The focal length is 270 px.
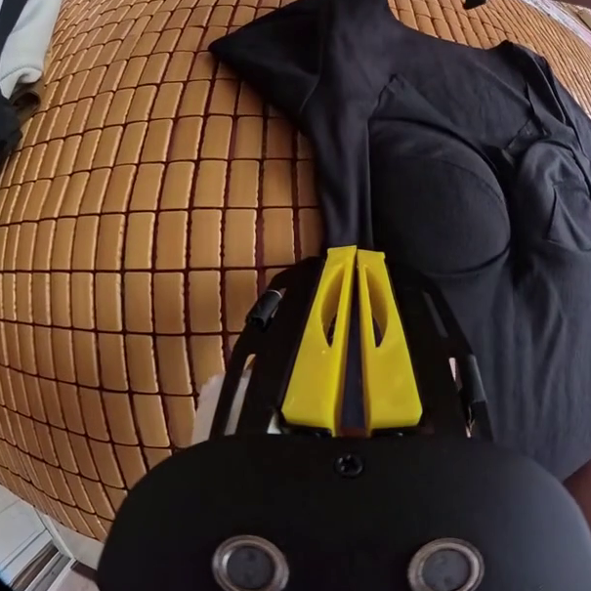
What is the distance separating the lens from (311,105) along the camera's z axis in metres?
0.157

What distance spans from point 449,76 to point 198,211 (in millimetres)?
250

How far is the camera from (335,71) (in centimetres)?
15.5

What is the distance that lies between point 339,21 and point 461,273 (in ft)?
0.737

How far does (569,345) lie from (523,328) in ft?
0.227

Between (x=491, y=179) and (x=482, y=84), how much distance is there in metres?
0.137

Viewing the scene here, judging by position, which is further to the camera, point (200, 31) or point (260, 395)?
point (200, 31)

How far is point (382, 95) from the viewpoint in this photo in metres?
0.167

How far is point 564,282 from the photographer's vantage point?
0.506 ft

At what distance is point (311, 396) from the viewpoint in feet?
0.229

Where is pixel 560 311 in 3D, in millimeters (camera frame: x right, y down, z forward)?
(214, 23, 157)

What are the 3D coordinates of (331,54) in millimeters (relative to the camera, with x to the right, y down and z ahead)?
(17, -177, 153)

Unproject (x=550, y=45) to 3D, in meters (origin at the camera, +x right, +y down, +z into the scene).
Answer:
(0.411, -0.419, 0.189)

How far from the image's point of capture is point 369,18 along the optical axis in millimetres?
160

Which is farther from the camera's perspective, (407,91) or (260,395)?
(407,91)

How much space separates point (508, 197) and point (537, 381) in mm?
152

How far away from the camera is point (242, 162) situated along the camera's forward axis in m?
0.166

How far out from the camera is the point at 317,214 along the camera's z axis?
0.166 m

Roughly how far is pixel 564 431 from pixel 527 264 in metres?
0.173

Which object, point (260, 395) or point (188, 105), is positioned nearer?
point (260, 395)

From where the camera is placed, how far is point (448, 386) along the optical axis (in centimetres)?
6.3
